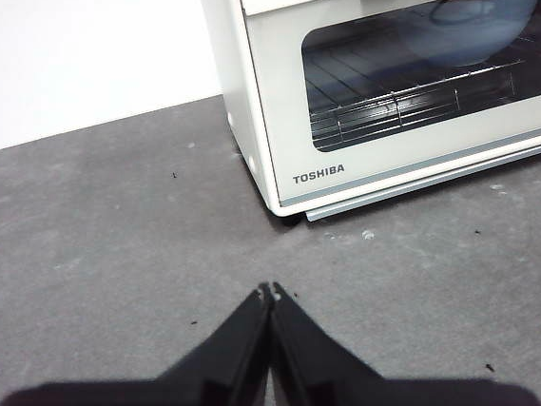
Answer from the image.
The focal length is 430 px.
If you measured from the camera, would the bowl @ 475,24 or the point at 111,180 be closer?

the bowl @ 475,24

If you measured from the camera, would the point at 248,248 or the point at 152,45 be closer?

the point at 248,248

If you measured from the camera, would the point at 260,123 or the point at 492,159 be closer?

the point at 260,123

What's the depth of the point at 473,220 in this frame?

0.338 meters

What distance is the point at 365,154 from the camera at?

0.335 meters

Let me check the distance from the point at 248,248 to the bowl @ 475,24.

0.237 meters

